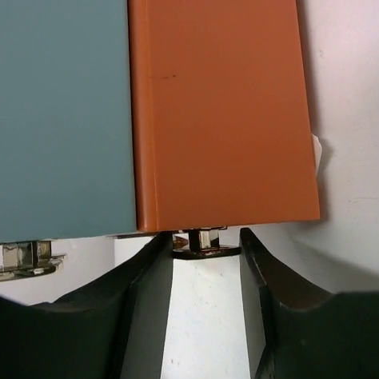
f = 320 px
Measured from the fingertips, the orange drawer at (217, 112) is 62 millimeters away.
